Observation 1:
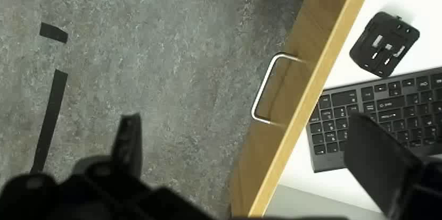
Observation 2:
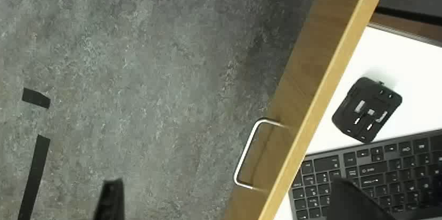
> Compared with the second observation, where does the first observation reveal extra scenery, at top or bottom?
Bottom
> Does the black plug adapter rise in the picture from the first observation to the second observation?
No
